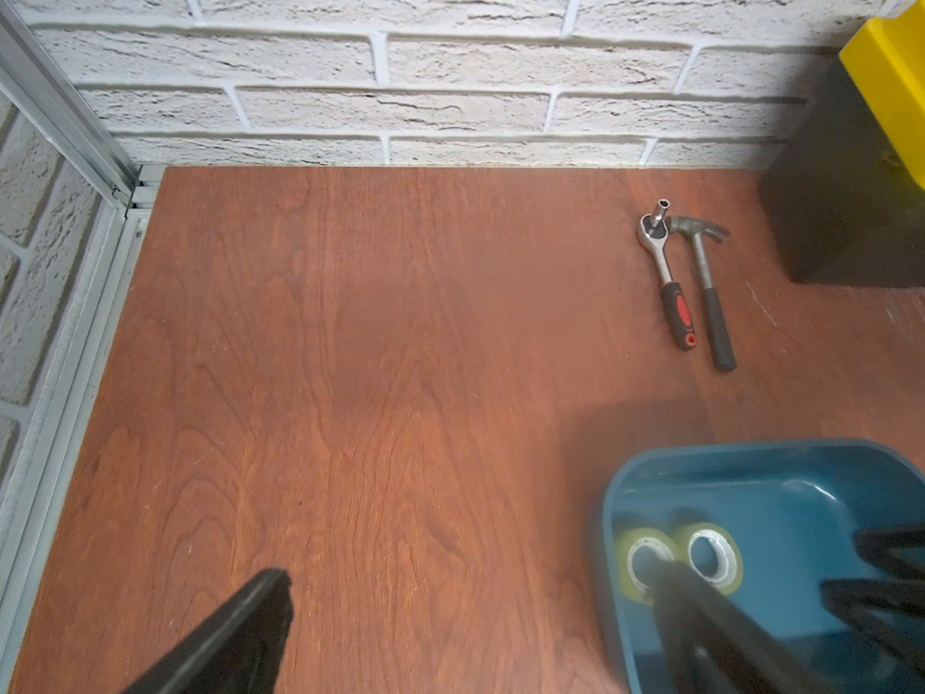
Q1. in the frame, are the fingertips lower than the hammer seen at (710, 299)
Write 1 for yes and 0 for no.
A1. 1.

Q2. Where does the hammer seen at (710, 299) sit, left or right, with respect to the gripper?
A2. Easy: right.

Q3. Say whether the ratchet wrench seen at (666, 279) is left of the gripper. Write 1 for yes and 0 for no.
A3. 0

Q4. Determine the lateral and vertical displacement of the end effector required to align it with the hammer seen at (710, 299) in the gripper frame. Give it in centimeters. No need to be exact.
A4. Go 23cm to the right and 4cm down.

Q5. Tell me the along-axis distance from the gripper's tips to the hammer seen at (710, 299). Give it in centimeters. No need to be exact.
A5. It's 31cm.

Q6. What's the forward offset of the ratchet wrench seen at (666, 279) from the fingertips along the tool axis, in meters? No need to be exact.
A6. Something like 0.32m.

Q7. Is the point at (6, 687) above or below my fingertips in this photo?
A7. The point at (6, 687) appears below the fingertips in the photo.

